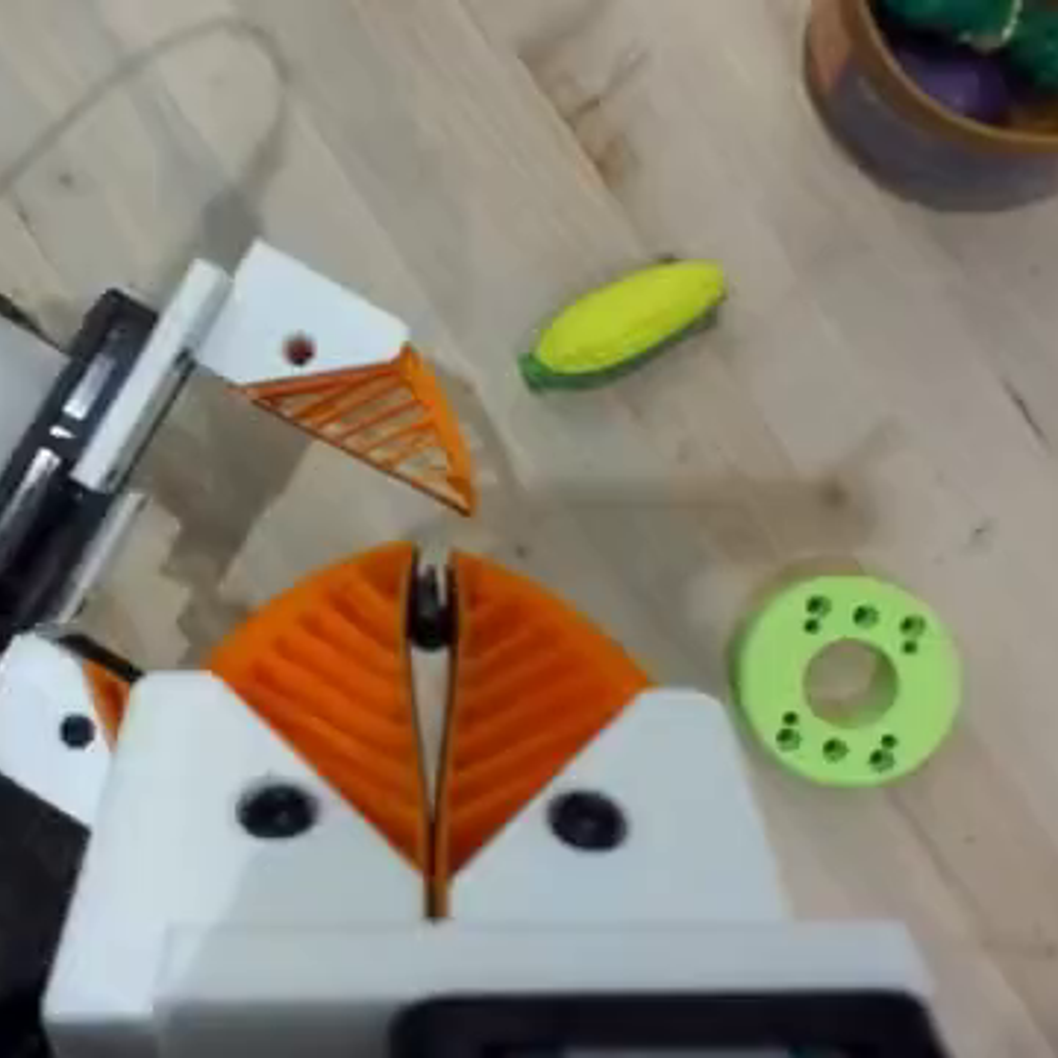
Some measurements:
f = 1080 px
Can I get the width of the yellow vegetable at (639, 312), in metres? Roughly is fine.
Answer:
The yellow vegetable at (639, 312) is approximately 0.03 m in width.
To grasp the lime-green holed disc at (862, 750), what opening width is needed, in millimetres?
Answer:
The breadth of the lime-green holed disc at (862, 750) is about 91 mm.
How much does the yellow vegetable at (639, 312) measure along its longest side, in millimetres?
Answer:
The physical length of the yellow vegetable at (639, 312) comes to roughly 93 mm.
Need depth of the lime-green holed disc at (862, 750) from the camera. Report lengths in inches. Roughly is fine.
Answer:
The camera sees the lime-green holed disc at (862, 750) at a depth of 18 in.
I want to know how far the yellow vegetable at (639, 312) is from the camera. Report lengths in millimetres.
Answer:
The camera is separated from the yellow vegetable at (639, 312) by 441 mm.
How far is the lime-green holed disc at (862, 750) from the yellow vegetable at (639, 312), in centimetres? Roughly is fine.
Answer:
The direct distance between the lime-green holed disc at (862, 750) and the yellow vegetable at (639, 312) works out to 20 cm.
